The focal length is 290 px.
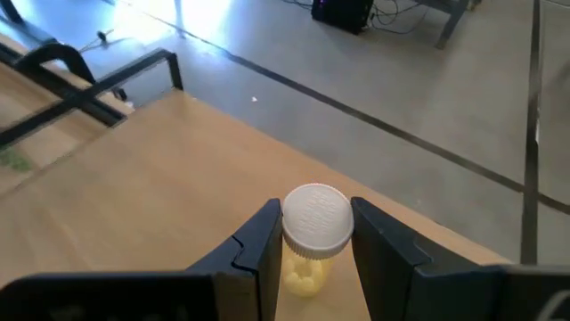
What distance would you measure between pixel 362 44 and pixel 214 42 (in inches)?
48.35

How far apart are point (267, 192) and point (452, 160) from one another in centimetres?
178.8

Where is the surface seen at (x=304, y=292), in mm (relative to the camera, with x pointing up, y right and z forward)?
(-63, 7, 138)

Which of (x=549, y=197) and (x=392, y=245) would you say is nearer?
(x=392, y=245)

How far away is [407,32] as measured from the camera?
8.905 ft

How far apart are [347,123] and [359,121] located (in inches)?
3.25

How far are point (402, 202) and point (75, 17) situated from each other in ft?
8.746

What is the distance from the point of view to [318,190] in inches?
4.10

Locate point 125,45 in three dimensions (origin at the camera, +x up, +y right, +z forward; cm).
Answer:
(82.7, -117.8, 203.4)

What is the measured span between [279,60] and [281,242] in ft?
7.214

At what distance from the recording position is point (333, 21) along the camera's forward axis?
8.577ft

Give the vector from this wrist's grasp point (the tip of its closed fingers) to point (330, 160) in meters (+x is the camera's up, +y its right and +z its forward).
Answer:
(0.025, 0.209, 1.454)

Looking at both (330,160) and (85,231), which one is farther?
(330,160)

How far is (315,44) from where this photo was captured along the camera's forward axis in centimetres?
236.6

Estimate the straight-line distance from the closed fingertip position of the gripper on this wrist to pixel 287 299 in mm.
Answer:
59

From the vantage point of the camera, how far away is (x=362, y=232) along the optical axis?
87mm

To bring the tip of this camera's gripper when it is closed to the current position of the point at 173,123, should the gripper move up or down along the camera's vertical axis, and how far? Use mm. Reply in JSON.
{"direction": "up", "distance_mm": 45}

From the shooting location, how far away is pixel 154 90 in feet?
5.772

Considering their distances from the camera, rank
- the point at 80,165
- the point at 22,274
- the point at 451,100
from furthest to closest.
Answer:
the point at 451,100 → the point at 80,165 → the point at 22,274

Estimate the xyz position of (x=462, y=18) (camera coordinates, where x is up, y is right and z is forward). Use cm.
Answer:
(152.9, 184.6, 305.2)

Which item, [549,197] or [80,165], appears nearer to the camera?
[80,165]

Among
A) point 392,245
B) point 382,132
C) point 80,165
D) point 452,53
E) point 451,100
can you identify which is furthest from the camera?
point 452,53

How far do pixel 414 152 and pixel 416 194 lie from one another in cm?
30.9

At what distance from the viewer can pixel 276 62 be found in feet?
6.940

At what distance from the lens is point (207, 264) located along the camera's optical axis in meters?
0.061

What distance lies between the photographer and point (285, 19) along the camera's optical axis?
2.602 meters

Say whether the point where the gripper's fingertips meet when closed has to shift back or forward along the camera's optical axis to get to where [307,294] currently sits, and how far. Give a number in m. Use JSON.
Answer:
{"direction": "forward", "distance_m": 0.031}
